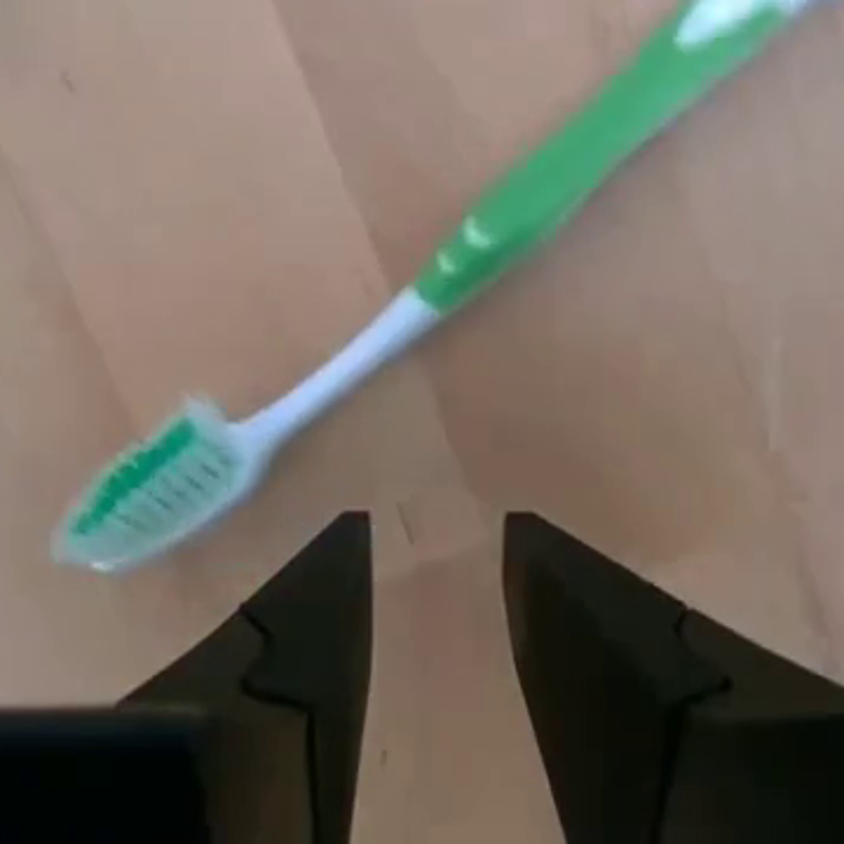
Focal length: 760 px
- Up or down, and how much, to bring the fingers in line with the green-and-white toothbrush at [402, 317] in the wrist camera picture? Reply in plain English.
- 29 millimeters up in the tool frame.
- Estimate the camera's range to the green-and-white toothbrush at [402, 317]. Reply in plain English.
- Maybe 116 millimeters.
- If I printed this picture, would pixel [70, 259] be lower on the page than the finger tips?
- No.
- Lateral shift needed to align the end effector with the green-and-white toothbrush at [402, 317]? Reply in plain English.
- I'd say 6 millimeters left.
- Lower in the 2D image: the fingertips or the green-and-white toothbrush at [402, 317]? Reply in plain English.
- In the 2D image, the fingertips appear lower than the green-and-white toothbrush at [402, 317].
